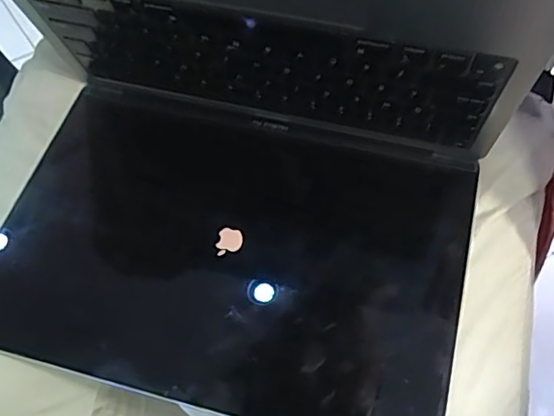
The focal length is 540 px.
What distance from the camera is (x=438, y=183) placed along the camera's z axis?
1.187 feet

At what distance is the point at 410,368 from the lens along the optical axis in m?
0.302

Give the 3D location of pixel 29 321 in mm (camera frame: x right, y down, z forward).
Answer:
(-152, 71, 331)

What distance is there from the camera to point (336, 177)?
0.377m

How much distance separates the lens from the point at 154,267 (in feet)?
1.139

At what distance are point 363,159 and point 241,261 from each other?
0.373 feet

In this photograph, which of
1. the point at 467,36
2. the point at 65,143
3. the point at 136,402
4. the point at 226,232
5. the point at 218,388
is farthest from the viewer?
the point at 136,402

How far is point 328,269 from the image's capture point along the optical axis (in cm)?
33.9

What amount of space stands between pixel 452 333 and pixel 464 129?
0.414 ft

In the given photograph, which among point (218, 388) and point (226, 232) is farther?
point (226, 232)

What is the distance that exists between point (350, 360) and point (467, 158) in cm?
16.5

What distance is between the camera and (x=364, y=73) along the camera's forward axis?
305 mm

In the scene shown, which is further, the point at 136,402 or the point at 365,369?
the point at 136,402

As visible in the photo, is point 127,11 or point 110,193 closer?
point 127,11

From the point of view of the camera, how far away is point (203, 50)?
0.328 metres

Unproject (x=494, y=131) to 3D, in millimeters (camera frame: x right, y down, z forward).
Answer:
(134, -46, 329)

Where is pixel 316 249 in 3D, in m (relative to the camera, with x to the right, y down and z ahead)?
(0.026, 0.028, 0.349)

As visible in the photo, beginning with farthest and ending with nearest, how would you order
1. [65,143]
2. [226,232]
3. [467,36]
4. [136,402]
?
1. [136,402]
2. [65,143]
3. [226,232]
4. [467,36]

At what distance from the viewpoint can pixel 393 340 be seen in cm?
31.1

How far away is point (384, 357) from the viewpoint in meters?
0.307

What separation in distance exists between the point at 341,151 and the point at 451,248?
0.341 ft

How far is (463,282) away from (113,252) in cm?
22.5

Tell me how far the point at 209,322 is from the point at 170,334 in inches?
0.97
